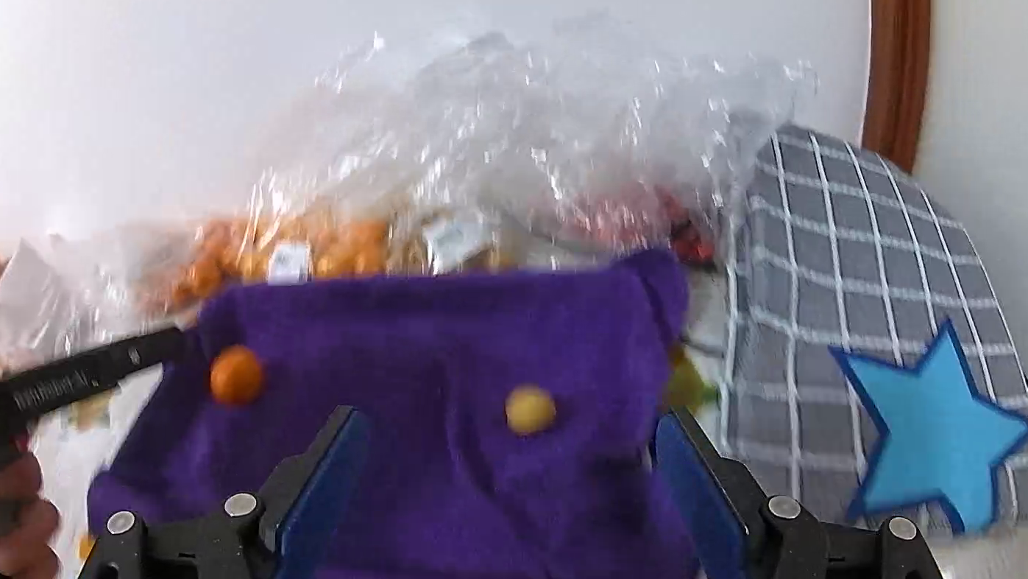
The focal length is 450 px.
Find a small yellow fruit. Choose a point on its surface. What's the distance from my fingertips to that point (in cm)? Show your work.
Where the fingertips would meet: pixel (516, 418), depth ≈ 12.9 cm
Small yellow fruit: pixel (530, 409), depth ≈ 22.9 cm
Ahead = object depth - fingertip depth = 22.9 - 12.9 = 10.0 cm
Right of the fingertips ≈ 0.8 cm
Down from the fingertips ≈ 2.4 cm
Distance = sqrt(ahead^2 + right^2 + down^2) = sqrt(10.0^2 + 0.8^2 + 2.4^2) = 10.3 cm
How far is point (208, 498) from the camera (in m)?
0.212
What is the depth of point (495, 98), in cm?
34.2
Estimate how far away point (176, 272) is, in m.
0.362
